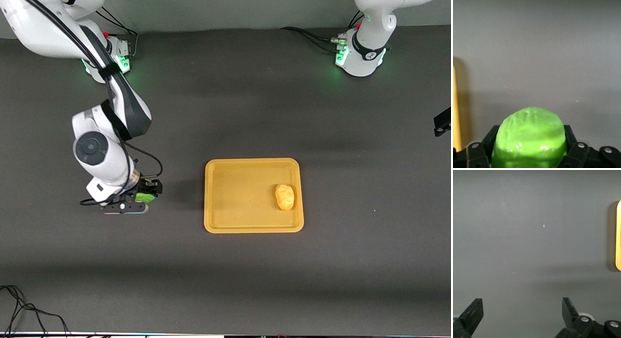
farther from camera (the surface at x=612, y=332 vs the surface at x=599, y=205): The surface at x=599, y=205
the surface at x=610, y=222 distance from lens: 0.508 m
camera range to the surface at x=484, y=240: 0.516 m
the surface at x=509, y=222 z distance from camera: 0.507 m
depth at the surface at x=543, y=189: 0.491 m
